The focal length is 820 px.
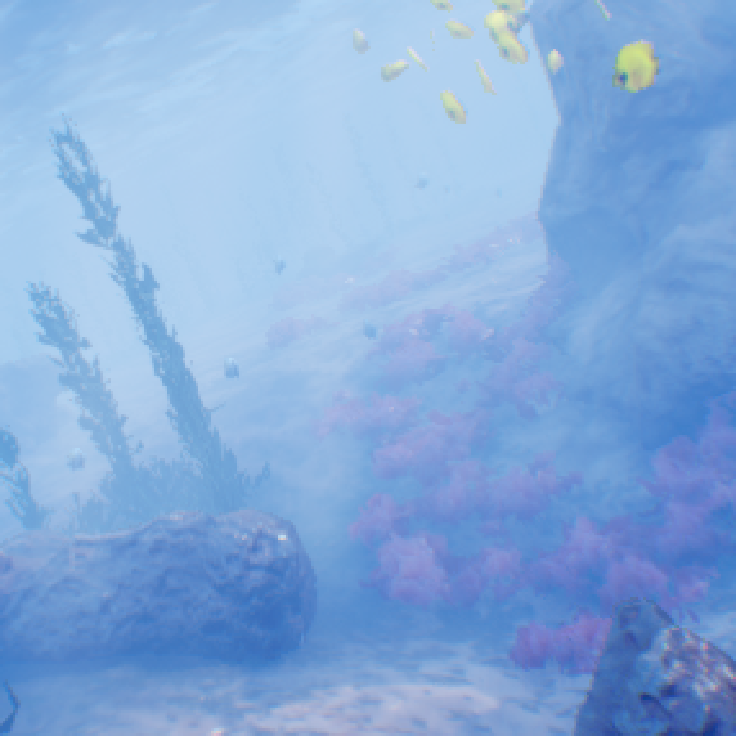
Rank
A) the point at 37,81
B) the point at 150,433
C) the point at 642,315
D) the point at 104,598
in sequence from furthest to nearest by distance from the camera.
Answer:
the point at 37,81
the point at 150,433
the point at 642,315
the point at 104,598

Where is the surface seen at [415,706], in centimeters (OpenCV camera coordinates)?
(40, 359, 943)

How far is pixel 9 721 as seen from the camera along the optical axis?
385 inches

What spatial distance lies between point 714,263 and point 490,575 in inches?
240

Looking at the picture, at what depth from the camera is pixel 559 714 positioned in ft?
30.3

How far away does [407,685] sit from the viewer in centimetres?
1017

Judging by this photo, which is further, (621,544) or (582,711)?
(621,544)

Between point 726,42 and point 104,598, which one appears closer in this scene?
point 104,598

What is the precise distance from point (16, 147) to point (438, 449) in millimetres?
31882

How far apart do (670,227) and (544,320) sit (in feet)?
13.8

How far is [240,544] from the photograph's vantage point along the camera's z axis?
38.6ft

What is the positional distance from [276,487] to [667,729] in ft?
43.8

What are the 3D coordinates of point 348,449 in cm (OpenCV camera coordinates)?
(-61, 179, 1939)

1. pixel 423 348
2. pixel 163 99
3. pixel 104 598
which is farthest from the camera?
pixel 163 99

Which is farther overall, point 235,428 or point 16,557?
point 235,428

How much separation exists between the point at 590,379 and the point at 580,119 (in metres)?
5.12

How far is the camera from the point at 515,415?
17548 millimetres

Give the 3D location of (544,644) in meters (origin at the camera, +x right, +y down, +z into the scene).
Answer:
(2.00, 3.31, 10.93)

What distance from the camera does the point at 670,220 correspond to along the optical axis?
15088mm

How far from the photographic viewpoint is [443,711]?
366 inches

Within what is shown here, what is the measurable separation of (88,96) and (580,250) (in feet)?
84.5

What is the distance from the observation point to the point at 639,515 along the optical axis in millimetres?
13675

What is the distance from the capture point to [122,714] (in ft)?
31.4
